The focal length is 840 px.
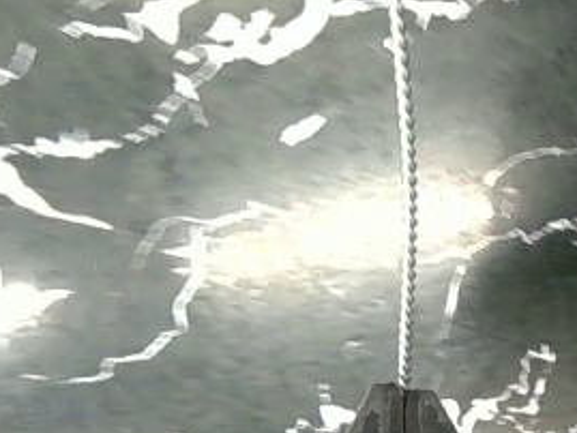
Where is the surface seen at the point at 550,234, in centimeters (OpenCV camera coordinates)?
(5.4, 0.4, 17.0)

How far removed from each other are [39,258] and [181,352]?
4.3 centimetres

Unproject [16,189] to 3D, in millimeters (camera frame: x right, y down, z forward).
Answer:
(-66, -6, 219)

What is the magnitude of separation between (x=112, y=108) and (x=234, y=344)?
0.201 ft

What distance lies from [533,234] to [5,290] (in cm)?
13.5

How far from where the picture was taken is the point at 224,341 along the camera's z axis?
20.5 centimetres

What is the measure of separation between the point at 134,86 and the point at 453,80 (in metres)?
0.074

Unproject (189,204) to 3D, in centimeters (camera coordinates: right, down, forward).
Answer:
(-2.2, -0.2, 20.1)

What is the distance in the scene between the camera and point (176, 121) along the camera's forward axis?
0.198m

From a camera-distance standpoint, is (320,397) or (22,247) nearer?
(320,397)

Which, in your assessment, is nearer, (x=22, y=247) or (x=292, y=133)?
(x=292, y=133)

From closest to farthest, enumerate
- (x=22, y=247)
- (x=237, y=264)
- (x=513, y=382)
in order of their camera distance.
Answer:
(x=513, y=382), (x=237, y=264), (x=22, y=247)

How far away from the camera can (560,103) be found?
0.165 metres

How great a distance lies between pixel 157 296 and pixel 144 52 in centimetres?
5.7

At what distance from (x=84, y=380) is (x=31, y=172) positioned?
0.054 m

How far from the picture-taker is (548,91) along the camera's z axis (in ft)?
0.541

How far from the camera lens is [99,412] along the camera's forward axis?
0.224 metres

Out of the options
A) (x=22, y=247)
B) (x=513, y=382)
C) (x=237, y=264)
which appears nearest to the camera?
(x=513, y=382)

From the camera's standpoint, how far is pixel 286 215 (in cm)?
19.2

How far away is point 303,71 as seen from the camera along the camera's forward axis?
184 millimetres

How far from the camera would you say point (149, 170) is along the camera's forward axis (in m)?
0.203

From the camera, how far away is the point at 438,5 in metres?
0.170
